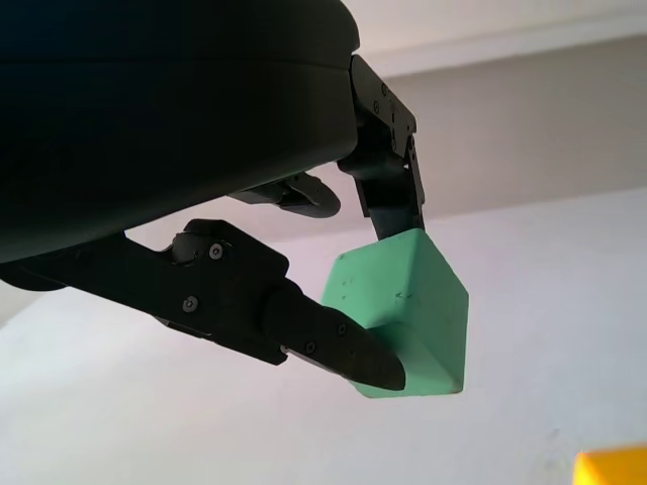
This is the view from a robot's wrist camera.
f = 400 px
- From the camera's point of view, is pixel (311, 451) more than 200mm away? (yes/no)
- yes
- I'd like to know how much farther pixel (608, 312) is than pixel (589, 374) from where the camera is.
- 48mm
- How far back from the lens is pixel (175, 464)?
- 311mm
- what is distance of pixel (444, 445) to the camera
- 285mm
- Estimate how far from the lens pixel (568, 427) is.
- 275mm
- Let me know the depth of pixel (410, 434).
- 297mm
